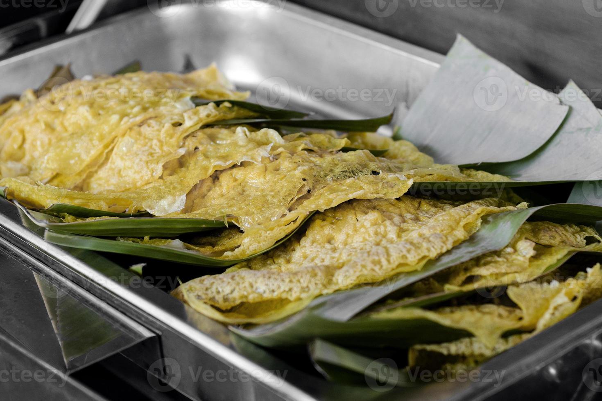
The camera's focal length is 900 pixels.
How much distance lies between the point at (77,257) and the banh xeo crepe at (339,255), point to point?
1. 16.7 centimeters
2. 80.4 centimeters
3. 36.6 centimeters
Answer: 1
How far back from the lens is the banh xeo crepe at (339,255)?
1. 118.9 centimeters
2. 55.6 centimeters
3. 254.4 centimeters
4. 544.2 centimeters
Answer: 2
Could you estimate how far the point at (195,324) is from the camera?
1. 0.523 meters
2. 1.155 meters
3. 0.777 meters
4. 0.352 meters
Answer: 1
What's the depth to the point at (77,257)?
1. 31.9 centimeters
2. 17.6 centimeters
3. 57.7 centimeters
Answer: 3
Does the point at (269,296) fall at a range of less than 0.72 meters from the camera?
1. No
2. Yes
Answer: 2
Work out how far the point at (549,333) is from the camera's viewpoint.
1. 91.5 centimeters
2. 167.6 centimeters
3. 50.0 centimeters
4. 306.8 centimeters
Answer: 3
